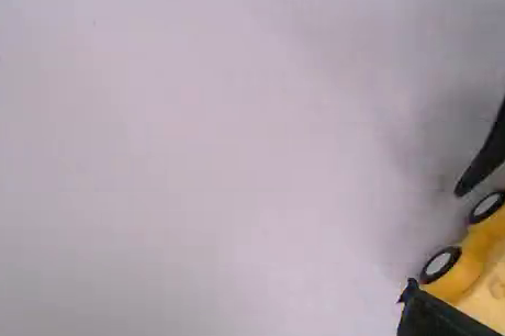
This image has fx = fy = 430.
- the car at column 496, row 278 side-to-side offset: 15.3 centimeters to the right
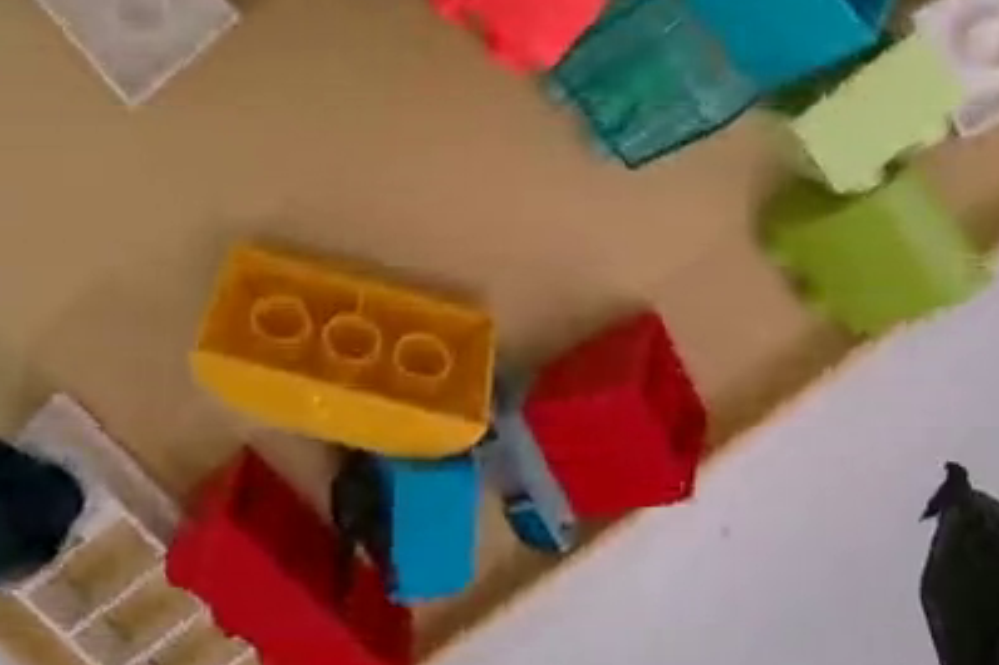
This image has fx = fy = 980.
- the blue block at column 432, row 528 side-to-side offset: 0.3 centimeters to the left
